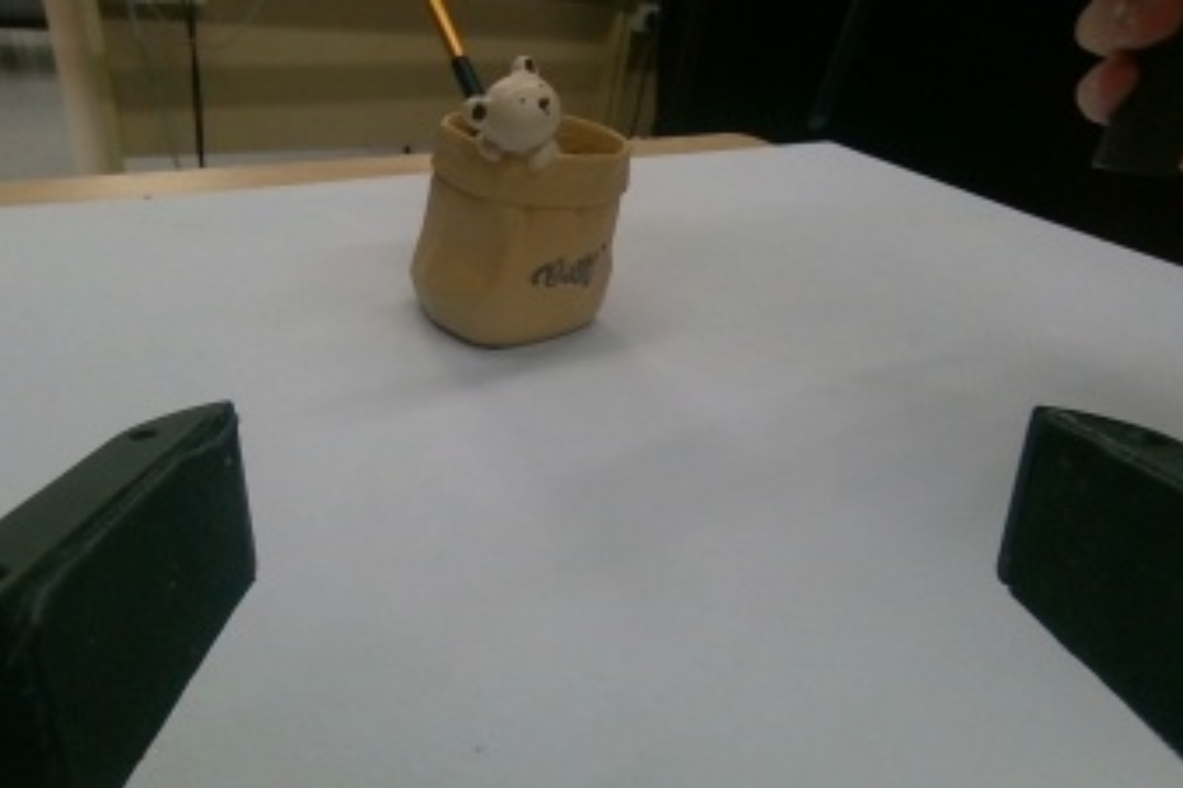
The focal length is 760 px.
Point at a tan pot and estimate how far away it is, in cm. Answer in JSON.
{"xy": [512, 257], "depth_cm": 28.5}
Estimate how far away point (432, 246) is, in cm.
30.3
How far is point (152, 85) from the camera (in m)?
1.380
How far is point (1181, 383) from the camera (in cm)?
37.6
